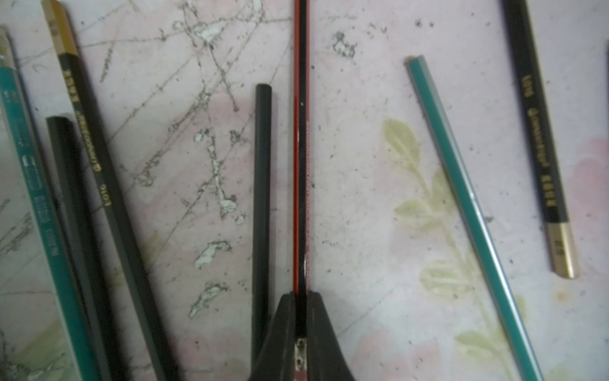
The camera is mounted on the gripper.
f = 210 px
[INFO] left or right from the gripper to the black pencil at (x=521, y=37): right
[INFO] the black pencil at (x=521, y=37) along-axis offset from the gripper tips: 5.8 centimetres
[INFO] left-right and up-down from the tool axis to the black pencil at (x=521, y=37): 10.5 centimetres right / 10.1 centimetres up
